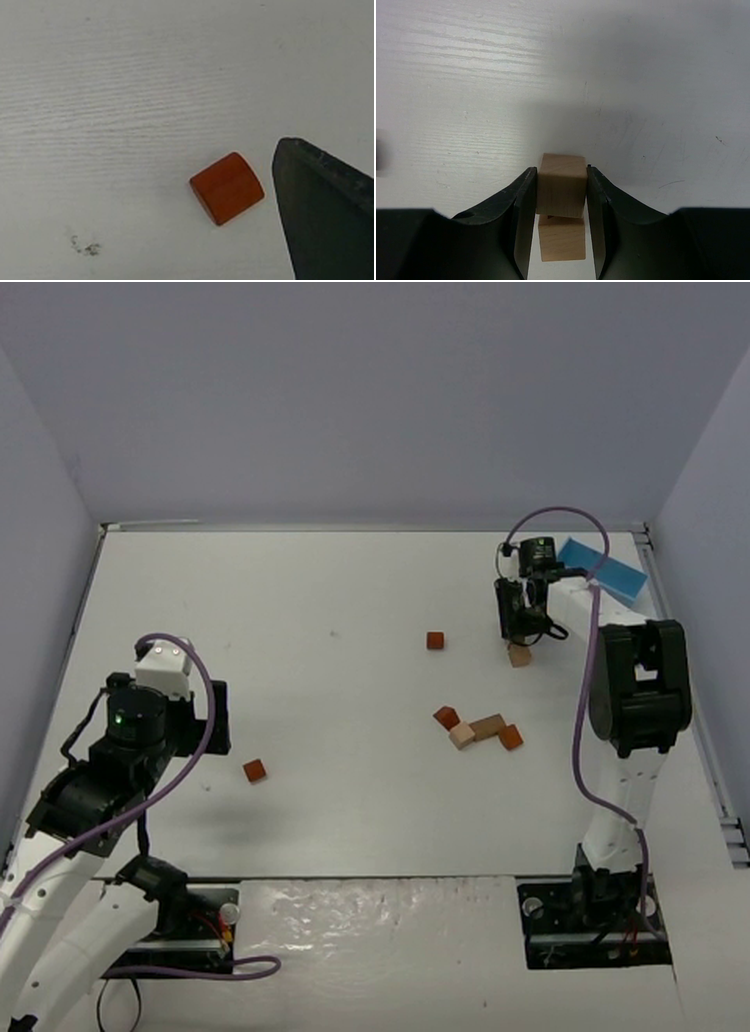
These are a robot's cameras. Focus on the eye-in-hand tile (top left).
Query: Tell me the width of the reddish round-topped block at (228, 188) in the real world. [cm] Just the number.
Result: 3.2
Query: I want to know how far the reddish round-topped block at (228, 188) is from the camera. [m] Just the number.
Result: 0.308
